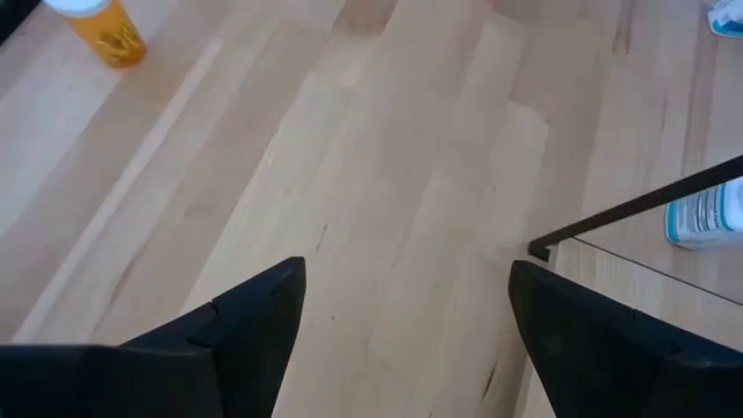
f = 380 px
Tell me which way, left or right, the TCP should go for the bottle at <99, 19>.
left
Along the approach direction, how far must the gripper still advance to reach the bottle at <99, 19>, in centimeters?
21.5
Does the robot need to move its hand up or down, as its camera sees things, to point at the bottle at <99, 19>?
up
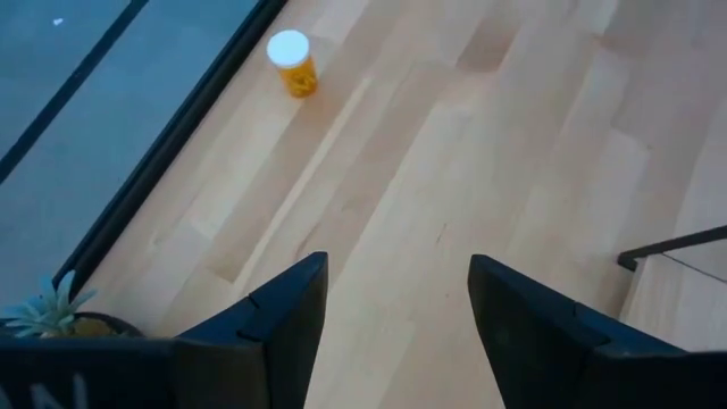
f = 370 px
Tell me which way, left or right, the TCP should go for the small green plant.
left
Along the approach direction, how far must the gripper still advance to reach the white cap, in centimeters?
33.0
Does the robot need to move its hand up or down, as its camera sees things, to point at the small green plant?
down
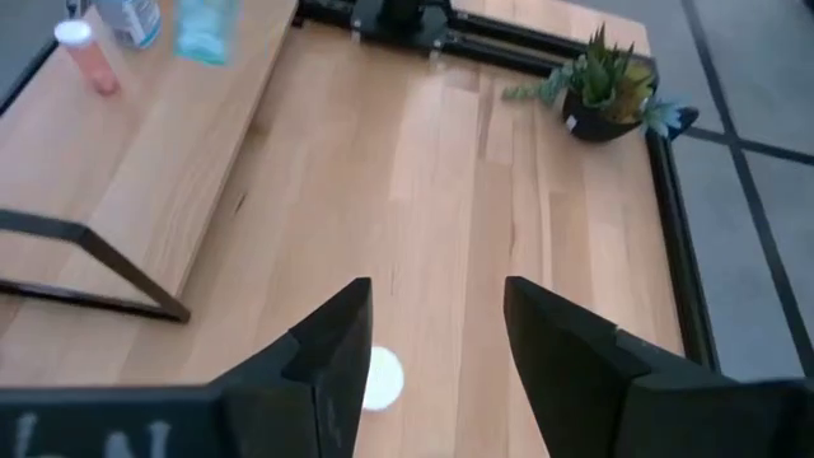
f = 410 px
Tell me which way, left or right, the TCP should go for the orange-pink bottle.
left
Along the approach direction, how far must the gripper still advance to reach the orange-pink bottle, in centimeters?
28.2
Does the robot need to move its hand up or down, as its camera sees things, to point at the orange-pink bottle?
up
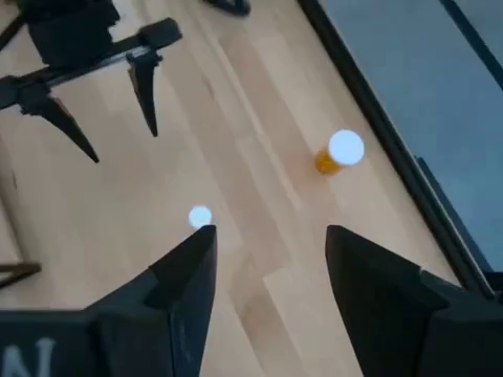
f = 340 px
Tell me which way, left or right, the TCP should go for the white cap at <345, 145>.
right
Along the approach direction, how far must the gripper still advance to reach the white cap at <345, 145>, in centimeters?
31.5
